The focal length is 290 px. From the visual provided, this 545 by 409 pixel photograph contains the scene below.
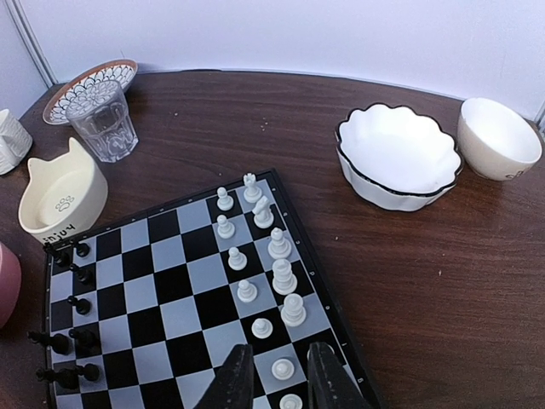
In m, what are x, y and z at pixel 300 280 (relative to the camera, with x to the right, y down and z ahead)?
(0.019, 0.064, 0.229)

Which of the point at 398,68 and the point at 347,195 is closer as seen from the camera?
the point at 347,195

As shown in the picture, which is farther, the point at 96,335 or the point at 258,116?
the point at 258,116

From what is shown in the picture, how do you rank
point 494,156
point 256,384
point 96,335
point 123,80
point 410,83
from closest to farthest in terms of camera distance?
point 256,384
point 96,335
point 494,156
point 410,83
point 123,80

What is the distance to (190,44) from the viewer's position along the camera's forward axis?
1.575 feet

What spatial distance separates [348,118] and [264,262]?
18.4 cm

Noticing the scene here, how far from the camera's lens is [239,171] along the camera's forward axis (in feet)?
1.07

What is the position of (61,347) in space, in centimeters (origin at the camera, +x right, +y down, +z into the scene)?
(-19.4, 13.1, 18.8)

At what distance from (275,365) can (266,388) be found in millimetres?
20

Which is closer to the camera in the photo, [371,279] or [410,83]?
[371,279]

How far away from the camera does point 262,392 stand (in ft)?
0.58

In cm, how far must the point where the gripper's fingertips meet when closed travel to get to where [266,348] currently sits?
12.0

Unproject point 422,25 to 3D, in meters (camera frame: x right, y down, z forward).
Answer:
(0.229, -0.277, 0.355)

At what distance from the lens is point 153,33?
0.47 meters

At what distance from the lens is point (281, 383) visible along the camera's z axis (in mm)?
182

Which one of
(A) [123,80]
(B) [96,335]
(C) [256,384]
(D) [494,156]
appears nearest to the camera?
(C) [256,384]

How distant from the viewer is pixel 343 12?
14.86 inches

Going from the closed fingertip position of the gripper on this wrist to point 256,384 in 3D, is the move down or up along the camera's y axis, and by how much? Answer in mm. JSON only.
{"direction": "down", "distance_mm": 78}

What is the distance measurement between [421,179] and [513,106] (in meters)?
0.34

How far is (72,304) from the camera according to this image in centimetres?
20.2

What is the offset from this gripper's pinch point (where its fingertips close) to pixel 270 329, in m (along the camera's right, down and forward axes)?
(-0.006, 0.040, 0.110)

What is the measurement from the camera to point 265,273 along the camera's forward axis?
235 mm

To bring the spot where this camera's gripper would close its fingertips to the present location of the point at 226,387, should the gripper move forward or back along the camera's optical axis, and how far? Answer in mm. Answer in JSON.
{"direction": "back", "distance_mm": 27}

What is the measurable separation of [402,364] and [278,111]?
0.34 metres

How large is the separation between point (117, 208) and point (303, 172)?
0.22 metres

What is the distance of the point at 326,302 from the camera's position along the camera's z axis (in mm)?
217

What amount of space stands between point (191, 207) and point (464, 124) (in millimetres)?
311
